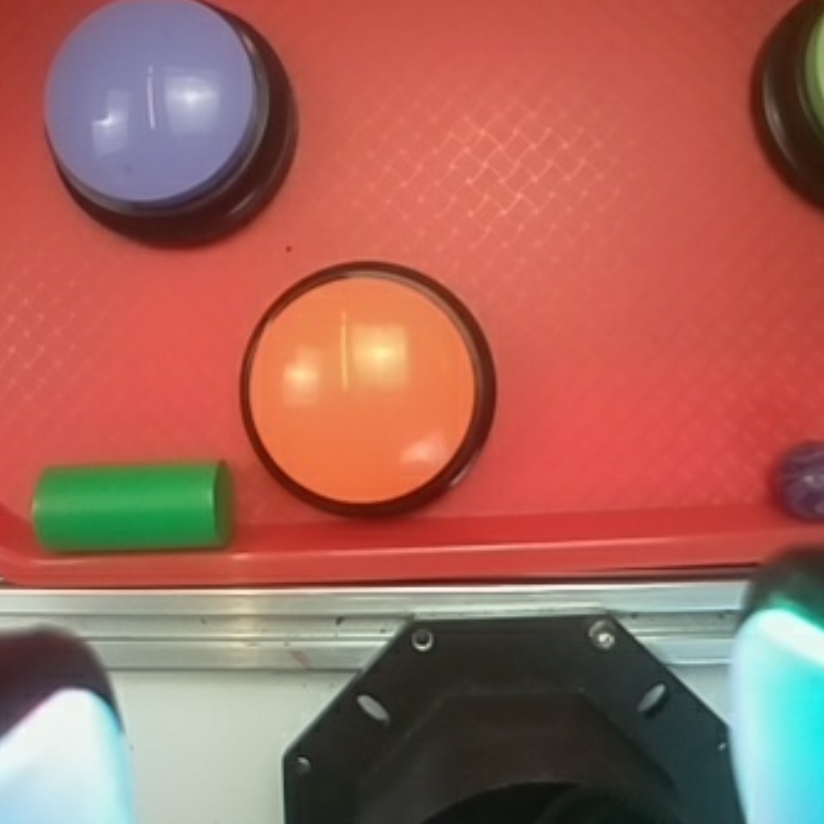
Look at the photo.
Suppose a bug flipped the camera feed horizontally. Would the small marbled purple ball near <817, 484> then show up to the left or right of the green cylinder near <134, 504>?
left

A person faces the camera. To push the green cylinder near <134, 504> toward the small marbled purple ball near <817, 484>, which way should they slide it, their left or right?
left

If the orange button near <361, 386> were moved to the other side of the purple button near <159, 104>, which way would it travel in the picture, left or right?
left

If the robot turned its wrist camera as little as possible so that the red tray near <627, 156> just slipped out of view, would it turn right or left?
left

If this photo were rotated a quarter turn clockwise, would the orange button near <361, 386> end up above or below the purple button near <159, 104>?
below

